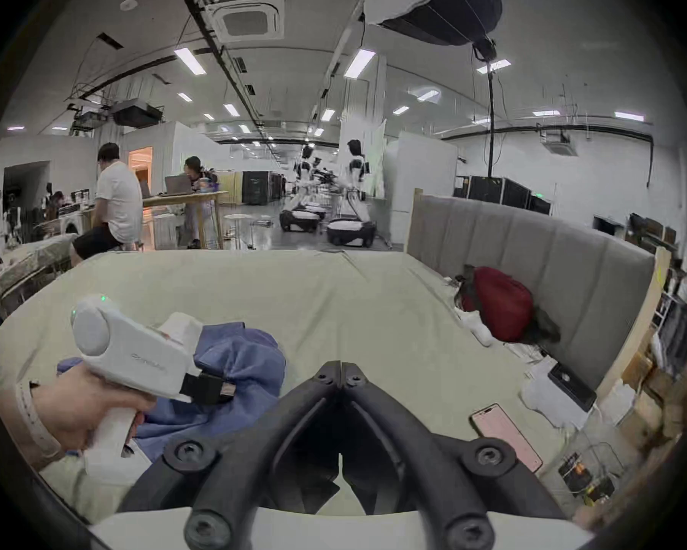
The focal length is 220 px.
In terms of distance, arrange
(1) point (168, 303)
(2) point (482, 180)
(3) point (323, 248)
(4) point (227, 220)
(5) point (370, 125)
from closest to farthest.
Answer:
1. (1) point (168, 303)
2. (4) point (227, 220)
3. (3) point (323, 248)
4. (2) point (482, 180)
5. (5) point (370, 125)

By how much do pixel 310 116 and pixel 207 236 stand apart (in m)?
6.889

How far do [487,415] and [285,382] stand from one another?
0.368 m

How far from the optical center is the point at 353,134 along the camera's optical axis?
16.636ft

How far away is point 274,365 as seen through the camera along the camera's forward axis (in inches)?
13.59

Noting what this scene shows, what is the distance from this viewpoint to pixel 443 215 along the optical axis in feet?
2.858

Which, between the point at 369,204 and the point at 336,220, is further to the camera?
the point at 369,204

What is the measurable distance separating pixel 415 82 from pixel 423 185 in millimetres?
5178

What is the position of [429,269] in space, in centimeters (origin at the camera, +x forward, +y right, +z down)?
(96.4, 40.1, -2.5)

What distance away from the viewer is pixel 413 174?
9.284 feet

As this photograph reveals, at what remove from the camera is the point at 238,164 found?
22.282 ft

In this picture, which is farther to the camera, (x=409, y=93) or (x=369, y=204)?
(x=409, y=93)

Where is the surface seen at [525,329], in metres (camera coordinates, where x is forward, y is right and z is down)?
(0.442, 0.495, 0.154)

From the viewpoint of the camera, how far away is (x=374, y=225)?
9.872 ft

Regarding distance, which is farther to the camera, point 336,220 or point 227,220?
point 336,220

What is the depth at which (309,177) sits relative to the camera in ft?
11.073

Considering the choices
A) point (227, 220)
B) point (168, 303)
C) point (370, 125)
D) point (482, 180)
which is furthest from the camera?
point (370, 125)

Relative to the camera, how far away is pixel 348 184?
2.715 meters

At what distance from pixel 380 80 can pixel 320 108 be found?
2427 millimetres

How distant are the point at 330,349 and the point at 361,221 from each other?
9.110 feet

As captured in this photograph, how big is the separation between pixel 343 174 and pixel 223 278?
247.4 cm

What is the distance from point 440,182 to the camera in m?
2.877

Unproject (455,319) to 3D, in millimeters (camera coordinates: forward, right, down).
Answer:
(573, 327, 131)
